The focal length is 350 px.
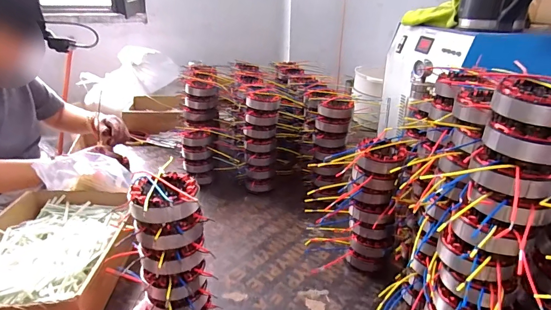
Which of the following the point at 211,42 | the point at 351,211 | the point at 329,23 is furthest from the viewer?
the point at 211,42

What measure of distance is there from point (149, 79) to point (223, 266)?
106.5 cm

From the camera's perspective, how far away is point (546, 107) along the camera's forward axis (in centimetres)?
36.1

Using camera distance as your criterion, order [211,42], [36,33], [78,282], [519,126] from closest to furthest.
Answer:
[519,126] → [78,282] → [36,33] → [211,42]

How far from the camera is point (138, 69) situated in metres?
1.490

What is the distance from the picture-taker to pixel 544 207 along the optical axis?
0.382 metres

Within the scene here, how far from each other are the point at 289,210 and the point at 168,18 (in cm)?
146.6

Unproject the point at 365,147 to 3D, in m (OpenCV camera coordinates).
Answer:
(0.154, -0.012, 0.607)

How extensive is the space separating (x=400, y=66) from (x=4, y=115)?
43.35 inches

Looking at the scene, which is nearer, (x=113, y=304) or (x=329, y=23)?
(x=113, y=304)

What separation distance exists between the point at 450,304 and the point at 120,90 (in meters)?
1.552

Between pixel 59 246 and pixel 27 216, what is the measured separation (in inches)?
6.63

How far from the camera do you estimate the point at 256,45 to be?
6.682 ft

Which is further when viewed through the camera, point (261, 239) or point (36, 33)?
point (36, 33)

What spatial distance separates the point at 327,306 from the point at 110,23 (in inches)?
68.80

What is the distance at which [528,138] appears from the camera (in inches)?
14.27

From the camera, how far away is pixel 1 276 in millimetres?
554

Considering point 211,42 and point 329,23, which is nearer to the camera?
point 329,23

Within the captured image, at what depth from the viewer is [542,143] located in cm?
35.7

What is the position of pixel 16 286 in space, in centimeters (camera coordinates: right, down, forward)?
(-38.8, 19.7, 52.9)

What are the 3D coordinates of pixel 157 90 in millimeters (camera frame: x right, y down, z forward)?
(-517, -282, 1542)

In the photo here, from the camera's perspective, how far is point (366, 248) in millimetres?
672

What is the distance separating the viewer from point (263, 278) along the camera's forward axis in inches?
26.87
